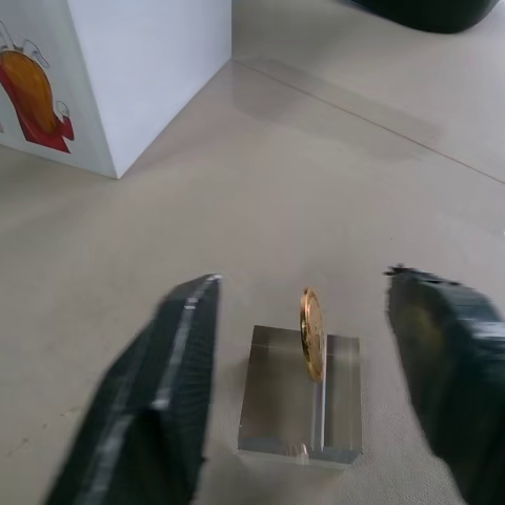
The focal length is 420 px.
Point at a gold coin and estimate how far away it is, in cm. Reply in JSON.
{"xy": [309, 307], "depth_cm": 10.9}
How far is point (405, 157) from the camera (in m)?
0.191
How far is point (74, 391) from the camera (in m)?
0.116
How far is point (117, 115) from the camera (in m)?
0.158
